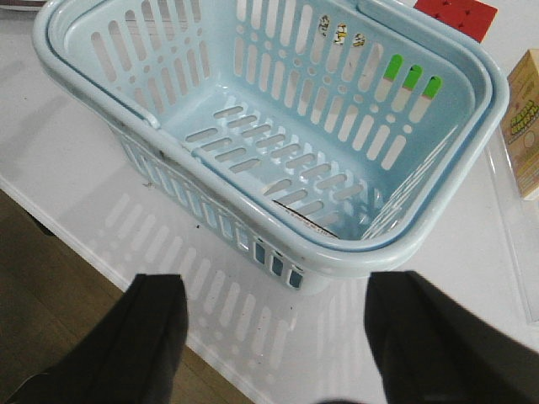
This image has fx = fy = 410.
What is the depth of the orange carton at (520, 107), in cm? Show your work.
Physical size ≈ 15.4 cm
Endpoints: (520, 61), (520, 191)
Apparent size = 191 − 61 = 130 px
Depth = focal length × physical size / apparent size = 410 × 15.4 / 130 = 48.6 cm
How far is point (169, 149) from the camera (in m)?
0.26
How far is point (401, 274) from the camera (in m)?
0.11
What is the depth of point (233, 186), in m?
0.25
